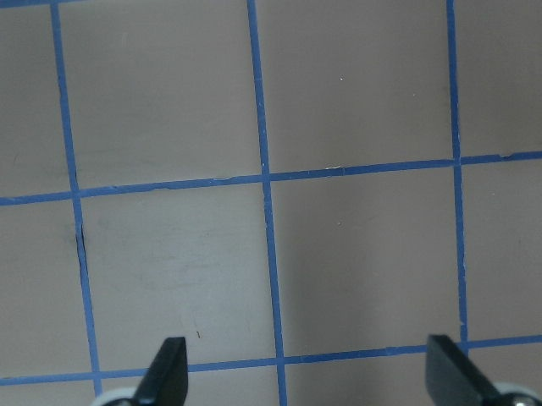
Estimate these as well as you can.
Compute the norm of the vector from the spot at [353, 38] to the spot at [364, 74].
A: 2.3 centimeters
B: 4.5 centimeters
B
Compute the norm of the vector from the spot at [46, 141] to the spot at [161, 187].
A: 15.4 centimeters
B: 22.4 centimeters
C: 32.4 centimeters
A
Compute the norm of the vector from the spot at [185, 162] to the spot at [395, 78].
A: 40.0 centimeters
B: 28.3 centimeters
B
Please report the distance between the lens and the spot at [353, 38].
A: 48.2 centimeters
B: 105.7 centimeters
A
